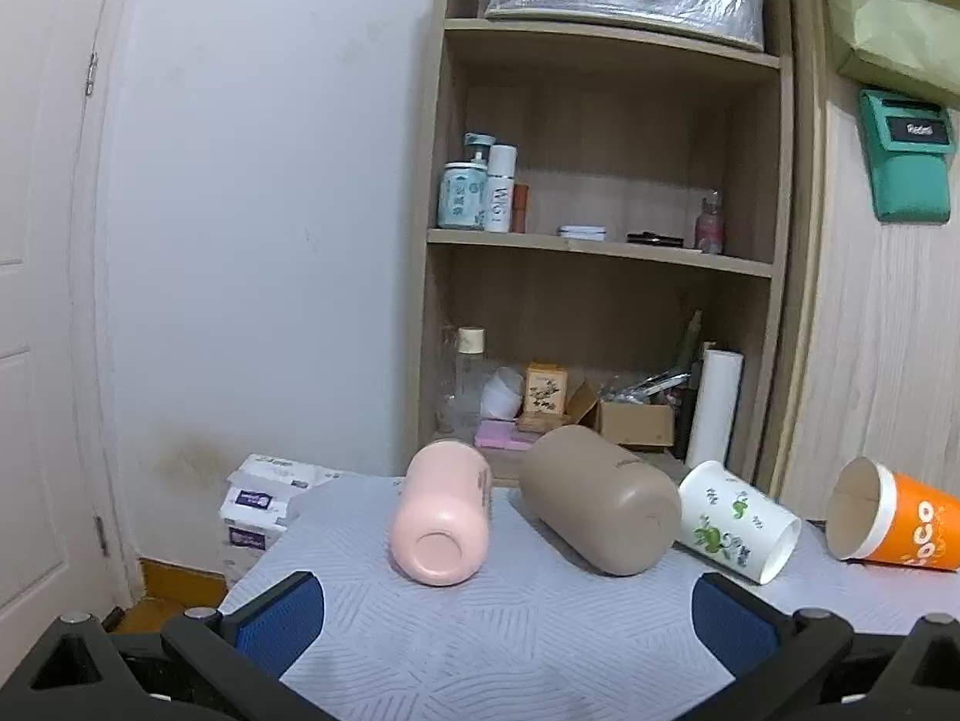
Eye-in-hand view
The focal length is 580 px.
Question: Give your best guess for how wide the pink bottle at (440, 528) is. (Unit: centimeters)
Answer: around 5.3 centimeters

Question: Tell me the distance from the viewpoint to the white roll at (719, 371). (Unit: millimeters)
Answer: around 783 millimeters

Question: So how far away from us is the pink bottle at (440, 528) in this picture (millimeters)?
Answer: around 321 millimeters

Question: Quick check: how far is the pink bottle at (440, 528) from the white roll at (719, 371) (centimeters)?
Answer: around 59.7 centimeters

